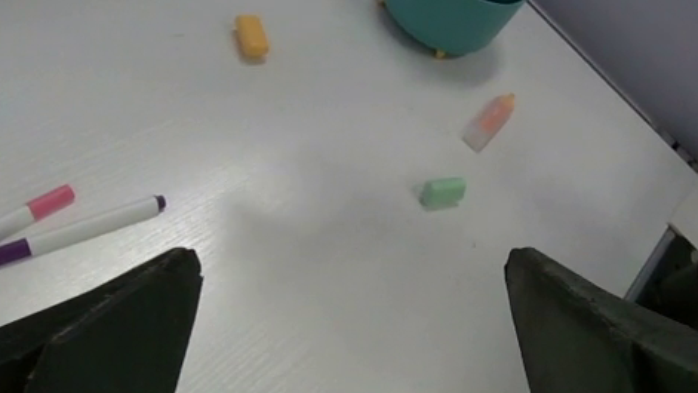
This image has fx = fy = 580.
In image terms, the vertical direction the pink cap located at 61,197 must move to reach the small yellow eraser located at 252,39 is up.
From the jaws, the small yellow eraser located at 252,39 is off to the left as seen in the photo.
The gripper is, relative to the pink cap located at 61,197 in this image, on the right.
